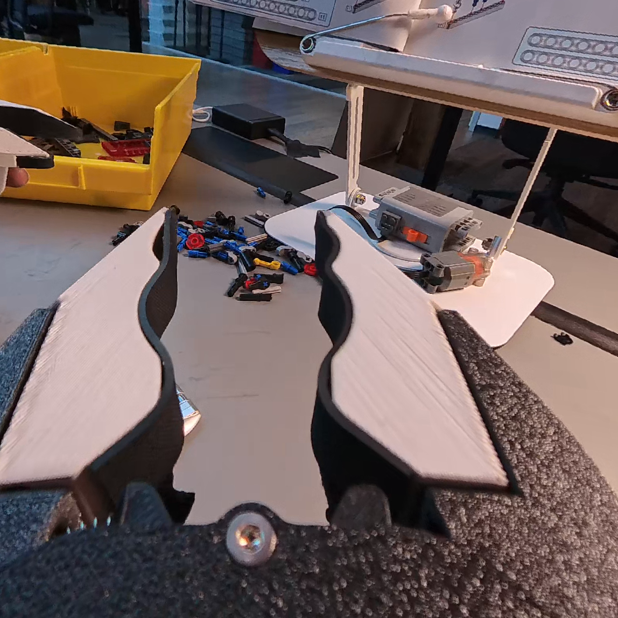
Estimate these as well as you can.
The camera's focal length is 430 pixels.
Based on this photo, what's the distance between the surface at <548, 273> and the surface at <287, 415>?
The distance of the surface at <548, 273> from the surface at <287, 415> is about 29.4 cm.

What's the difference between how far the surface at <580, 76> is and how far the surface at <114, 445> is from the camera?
The difference in camera distance, the surface at <580, 76> minus the surface at <114, 445>, is 18.8 cm.

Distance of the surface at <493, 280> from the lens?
The distance between the camera and the surface at <493, 280> comes out to 39.1 cm.

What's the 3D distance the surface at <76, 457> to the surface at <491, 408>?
The distance separating the surface at <76, 457> and the surface at <491, 408> is roughly 6.7 cm.

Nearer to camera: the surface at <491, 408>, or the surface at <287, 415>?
Of the surface at <491, 408> and the surface at <287, 415>, the lower depth value goes to the surface at <491, 408>.

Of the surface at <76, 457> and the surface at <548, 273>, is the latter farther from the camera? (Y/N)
Y

